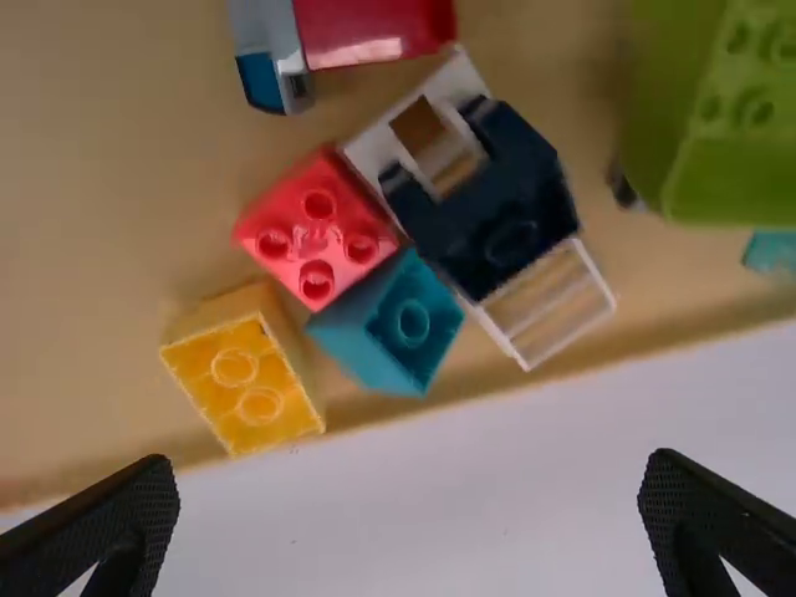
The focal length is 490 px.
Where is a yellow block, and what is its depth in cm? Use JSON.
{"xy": [233, 351], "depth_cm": 14.4}
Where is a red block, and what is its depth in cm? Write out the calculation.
Location: (316, 230)
Endpoints: (270, 270), (370, 190)
Span in the image = sqrt((370 - 270)**2 + (270 - 190)**2) = 128 px
Real span ~ 3.5 cm
Distance from the camera = focal length * real span / span in the image = 490 * 3.5 / 128 = 13.4 cm
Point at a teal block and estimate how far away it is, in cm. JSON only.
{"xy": [391, 330], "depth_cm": 14.6}
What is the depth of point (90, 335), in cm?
15.6
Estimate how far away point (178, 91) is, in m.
0.127
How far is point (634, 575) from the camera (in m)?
0.279
